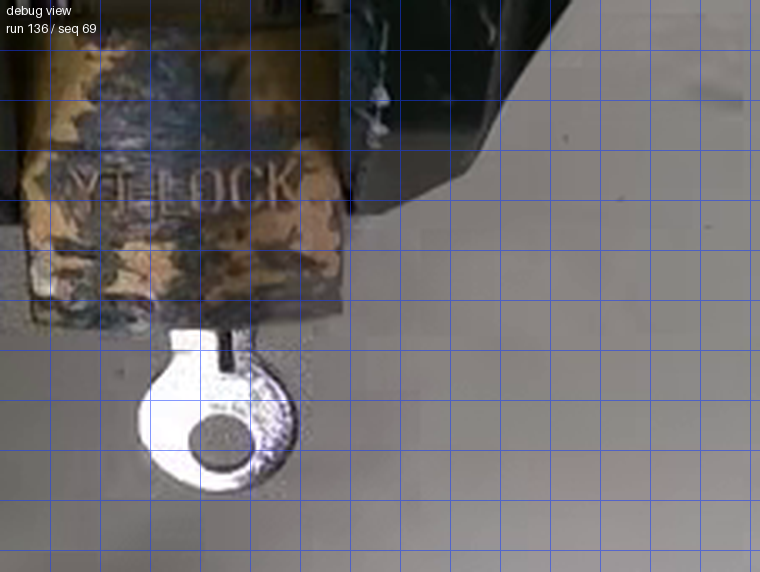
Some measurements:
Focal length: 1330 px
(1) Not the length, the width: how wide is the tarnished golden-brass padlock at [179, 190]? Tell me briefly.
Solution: Roughly 2.2 cm.
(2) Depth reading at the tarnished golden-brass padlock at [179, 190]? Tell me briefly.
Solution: Around 9.2 cm.
